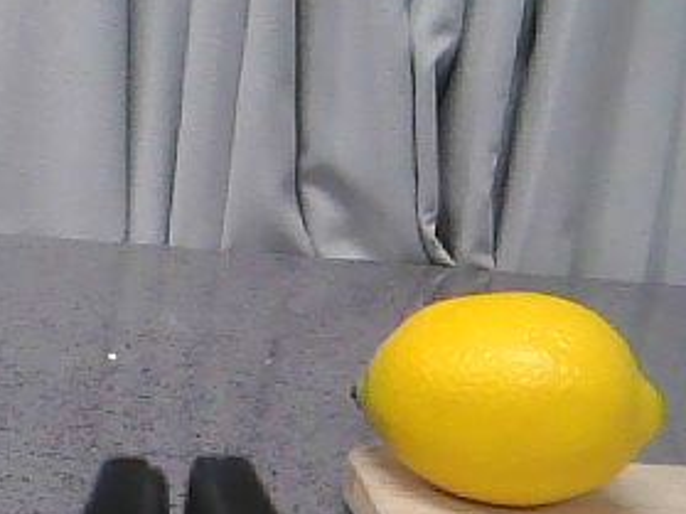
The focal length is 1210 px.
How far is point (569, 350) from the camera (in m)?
0.360
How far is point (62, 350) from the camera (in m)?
0.535
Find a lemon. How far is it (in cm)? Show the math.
Location: (515, 399)
Edge pixels: (420, 307), (601, 488)
Apparent span = √((601 - 420)² + (488 - 307)²) = 256 px
True span ≈ 7.5 cm
Distance = focal length · true span / apparent span = 1210 · 7.5 / 256 = 35.4 cm
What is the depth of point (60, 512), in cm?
39.0
